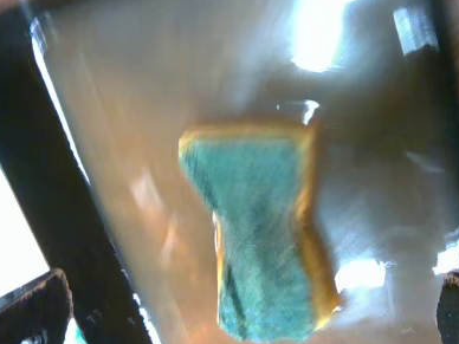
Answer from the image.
Along the gripper's pointing direction, how far is the fingertip plane from the green-and-yellow sponge @ [262, 235]?
56 millimetres

how much to nudge the hand left or right for the green-and-yellow sponge @ [262, 235]
Right: 4 millimetres

